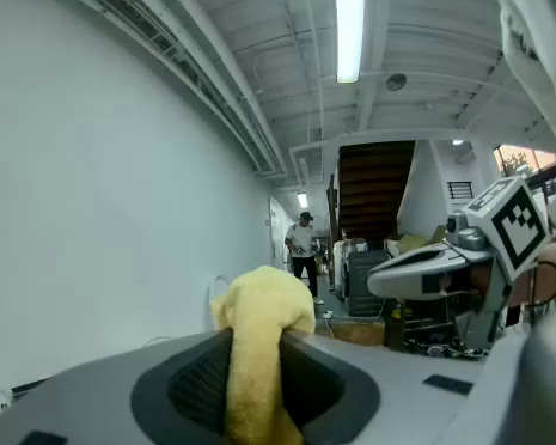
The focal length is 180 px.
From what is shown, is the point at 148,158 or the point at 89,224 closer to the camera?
the point at 89,224

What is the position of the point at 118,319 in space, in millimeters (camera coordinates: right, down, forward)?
(-730, 449, 568)

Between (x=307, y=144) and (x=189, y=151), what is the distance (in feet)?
5.197

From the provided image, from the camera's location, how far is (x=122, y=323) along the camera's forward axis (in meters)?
0.581

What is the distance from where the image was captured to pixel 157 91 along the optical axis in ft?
3.051

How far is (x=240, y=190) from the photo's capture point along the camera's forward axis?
86.97 inches

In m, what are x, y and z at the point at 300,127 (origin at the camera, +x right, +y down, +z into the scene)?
(0.330, -1.285, 2.342)

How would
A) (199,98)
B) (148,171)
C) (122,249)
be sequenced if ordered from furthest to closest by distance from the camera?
(199,98), (148,171), (122,249)

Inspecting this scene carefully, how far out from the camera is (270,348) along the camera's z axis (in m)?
0.090

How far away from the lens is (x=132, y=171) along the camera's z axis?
758mm

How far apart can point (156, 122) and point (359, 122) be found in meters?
2.276

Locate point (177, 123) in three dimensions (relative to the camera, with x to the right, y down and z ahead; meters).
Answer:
(-0.718, -0.758, 1.138)

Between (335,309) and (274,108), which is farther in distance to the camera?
(335,309)

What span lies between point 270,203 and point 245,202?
1.273m

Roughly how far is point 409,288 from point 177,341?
0.193 m

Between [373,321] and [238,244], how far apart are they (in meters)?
1.903

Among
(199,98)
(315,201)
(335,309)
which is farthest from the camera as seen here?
(315,201)

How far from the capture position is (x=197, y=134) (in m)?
1.394

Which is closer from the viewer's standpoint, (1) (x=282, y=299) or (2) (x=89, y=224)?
(1) (x=282, y=299)

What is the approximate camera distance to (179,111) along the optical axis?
3.822 feet

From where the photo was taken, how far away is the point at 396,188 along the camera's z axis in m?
3.090

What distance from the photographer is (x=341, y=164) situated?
2889 mm

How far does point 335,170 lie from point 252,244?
6.609 feet
